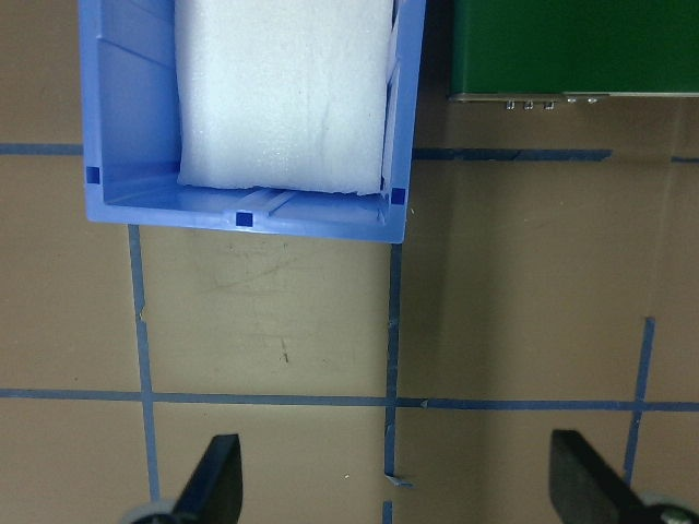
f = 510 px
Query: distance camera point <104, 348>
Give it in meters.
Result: 0.492 meters
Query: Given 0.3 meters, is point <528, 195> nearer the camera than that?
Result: No
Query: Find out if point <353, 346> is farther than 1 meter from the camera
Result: No
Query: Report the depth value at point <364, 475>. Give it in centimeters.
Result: 51.8 centimeters
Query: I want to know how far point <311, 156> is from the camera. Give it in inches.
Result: 16.3 inches
